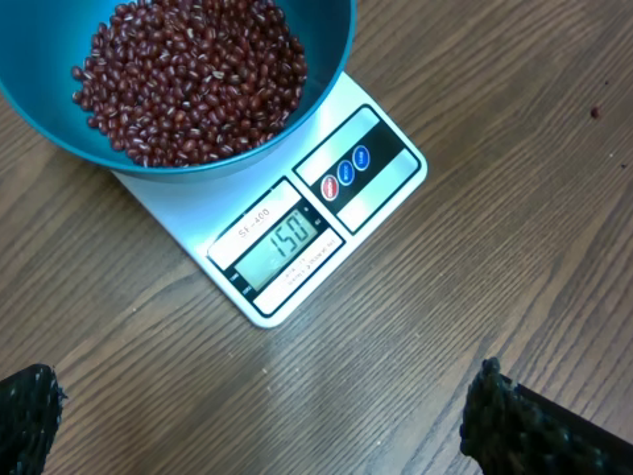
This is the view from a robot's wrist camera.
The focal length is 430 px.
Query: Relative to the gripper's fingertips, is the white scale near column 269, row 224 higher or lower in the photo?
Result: Higher.
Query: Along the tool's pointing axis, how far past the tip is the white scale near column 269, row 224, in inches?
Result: 6.5
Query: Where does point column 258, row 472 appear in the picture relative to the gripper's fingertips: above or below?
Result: Below.
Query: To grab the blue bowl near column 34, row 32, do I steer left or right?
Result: left
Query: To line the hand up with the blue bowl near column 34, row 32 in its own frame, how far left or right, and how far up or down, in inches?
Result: left: 4.7, up: 2.8
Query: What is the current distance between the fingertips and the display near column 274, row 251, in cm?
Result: 16.6
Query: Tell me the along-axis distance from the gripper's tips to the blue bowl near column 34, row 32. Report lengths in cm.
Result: 16.7
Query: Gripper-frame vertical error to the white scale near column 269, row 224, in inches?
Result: down: 1.3
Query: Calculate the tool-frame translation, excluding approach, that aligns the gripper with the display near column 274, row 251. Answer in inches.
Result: right: 0.1, down: 1.9
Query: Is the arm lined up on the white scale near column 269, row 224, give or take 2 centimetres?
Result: No.
